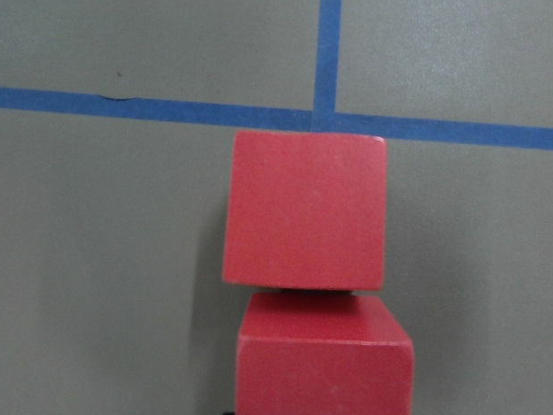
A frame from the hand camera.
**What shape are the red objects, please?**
Cubes

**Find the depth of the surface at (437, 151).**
18 cm

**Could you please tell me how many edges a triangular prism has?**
Nine edges

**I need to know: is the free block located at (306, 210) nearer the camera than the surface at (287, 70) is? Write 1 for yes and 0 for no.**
1

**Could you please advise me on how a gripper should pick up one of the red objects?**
Gently grip two opposite sides

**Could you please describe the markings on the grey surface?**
Straight blue lines that look like tape meet in a T shape.

